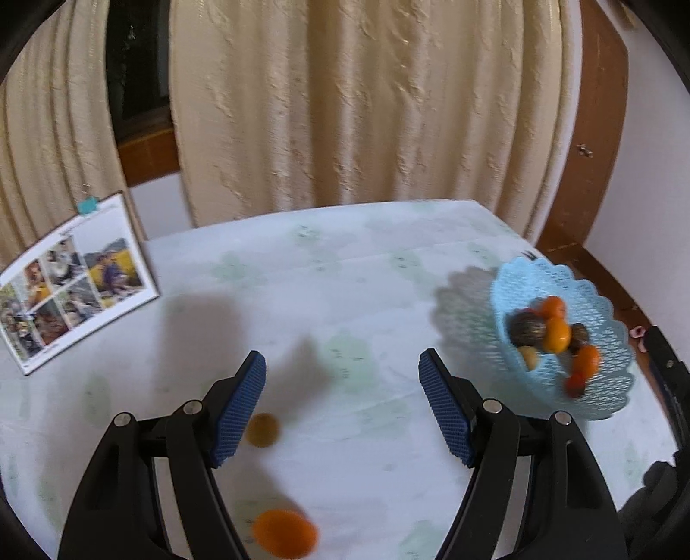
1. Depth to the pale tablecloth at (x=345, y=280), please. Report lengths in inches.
Somewhere near 12.2 inches.
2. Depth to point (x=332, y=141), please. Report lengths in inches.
Somewhere near 19.9 inches.
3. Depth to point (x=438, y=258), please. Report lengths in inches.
Somewhere near 13.7 inches.
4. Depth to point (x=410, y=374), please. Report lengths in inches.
Somewhere near 8.7 inches.
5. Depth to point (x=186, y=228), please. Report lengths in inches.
Somewhere near 24.3 inches.
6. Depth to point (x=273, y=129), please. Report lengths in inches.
Somewhere near 16.7 inches.
